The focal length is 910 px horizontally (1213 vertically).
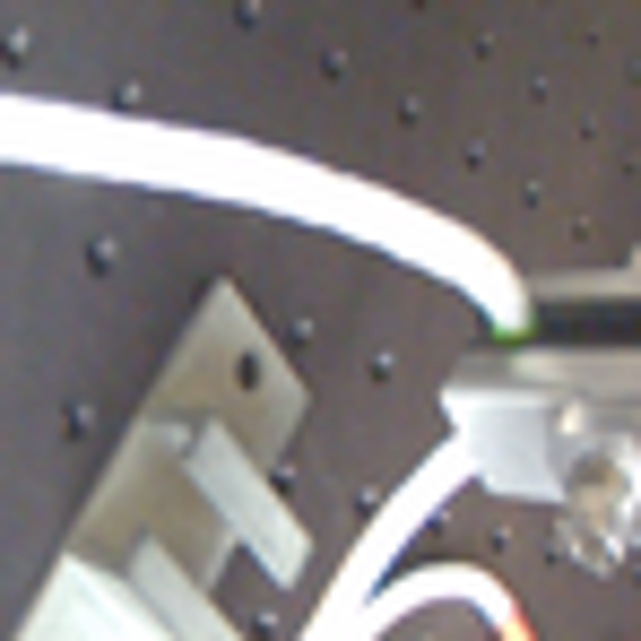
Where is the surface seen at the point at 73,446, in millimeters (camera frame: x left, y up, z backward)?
(47, -18, -169)

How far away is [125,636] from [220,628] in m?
0.03

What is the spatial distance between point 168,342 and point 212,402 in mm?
13

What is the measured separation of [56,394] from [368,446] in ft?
0.26

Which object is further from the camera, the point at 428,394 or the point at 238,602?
the point at 428,394

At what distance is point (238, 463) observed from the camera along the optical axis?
15.9 cm

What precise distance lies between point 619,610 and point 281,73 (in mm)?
173

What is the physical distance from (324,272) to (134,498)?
6.2 cm

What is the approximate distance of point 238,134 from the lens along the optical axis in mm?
196

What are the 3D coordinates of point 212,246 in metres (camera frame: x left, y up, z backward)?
(0.023, 0.012, -0.191)

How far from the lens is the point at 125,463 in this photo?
0.17m

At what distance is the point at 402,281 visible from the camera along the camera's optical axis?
0.22m

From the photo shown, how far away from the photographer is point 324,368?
20.8 centimetres

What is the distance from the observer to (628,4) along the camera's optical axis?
298 millimetres

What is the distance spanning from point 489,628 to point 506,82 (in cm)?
11.5

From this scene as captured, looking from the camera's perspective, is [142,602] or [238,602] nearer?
[142,602]

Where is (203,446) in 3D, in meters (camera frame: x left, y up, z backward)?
(0.020, -0.016, -0.155)

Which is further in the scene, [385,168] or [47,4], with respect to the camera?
[385,168]

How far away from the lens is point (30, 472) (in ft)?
0.54

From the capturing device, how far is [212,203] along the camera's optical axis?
0.626 feet

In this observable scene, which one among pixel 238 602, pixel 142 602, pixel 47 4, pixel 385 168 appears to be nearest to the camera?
pixel 142 602

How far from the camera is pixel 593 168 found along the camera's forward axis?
278mm

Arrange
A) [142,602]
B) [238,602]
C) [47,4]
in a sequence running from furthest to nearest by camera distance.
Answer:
1. [238,602]
2. [47,4]
3. [142,602]
